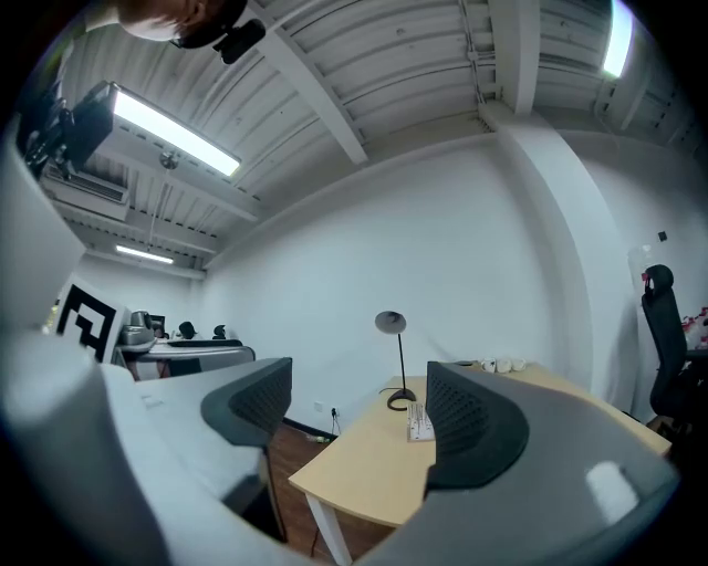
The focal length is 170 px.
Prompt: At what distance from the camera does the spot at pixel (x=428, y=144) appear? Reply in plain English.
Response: Maybe 1.160 meters.

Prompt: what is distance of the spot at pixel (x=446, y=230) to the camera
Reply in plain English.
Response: Close to 1.108 meters.

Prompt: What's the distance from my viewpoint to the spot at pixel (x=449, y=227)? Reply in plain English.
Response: About 1.097 meters.

